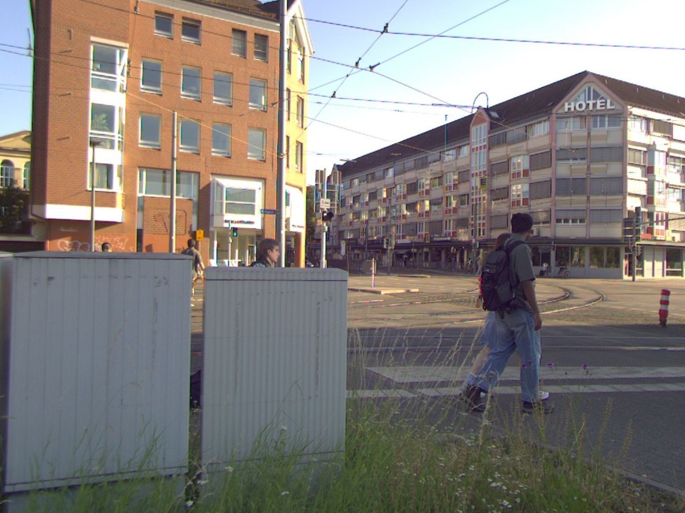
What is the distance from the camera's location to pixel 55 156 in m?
30.3

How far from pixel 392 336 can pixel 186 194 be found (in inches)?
1094

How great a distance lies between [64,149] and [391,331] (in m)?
27.0

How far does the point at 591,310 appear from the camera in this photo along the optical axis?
570 inches

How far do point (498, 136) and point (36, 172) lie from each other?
47.9m

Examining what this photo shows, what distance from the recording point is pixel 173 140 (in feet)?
112

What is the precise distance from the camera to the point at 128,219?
33.0 metres

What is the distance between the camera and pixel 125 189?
1295 inches

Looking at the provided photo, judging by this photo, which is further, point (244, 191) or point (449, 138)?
point (449, 138)

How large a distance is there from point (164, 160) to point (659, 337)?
1183 inches

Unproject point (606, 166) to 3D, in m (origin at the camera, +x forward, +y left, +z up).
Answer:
(52.72, -26.10, 8.52)

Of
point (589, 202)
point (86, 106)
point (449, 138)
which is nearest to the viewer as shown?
point (86, 106)

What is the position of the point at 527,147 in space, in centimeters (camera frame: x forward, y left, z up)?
(5782, -1992, 1140)

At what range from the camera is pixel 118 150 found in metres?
32.2

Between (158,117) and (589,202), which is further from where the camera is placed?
(589,202)

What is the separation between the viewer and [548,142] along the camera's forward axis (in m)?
54.6

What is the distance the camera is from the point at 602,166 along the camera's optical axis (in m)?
52.8

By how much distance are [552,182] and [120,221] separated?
135 ft

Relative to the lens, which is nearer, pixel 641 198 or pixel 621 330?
pixel 621 330

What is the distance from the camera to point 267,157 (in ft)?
121

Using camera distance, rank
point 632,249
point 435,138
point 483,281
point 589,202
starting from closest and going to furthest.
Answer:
1. point 483,281
2. point 632,249
3. point 589,202
4. point 435,138

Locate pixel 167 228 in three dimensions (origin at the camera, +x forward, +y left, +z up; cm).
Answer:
(3407, 1085, 166)

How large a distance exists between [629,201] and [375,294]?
4436cm
